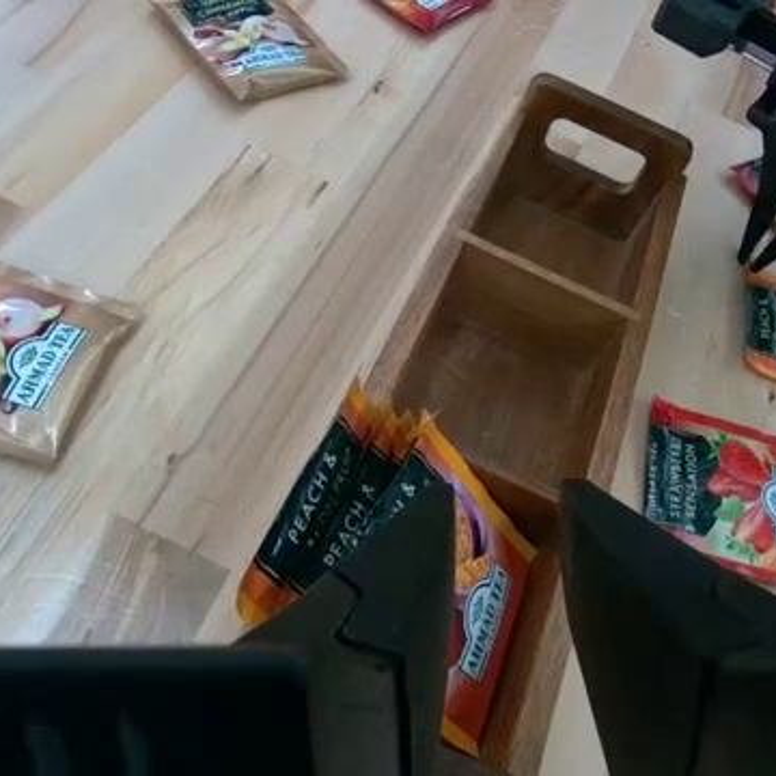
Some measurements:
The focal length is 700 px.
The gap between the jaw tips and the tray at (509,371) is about 16 cm.
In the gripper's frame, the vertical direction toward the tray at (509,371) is down.
